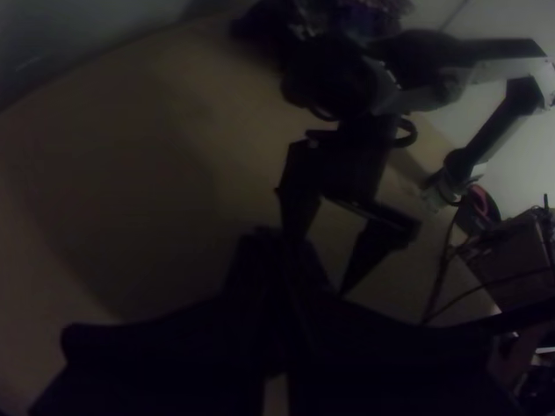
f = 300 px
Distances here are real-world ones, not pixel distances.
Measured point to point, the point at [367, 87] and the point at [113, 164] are 35.0 cm apart.
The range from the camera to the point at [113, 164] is 38.4 cm.
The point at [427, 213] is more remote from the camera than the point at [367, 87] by 37.0 cm.
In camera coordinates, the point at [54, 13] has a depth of 36.5 cm.
